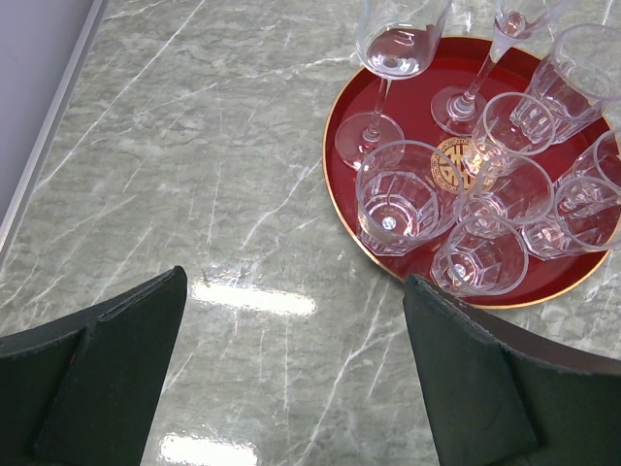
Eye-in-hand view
Question: The gripper tips — how far from the tray at pixel <417, 120>? In cm, please. No need to be exact.
Answer: Approximately 33 centimeters.

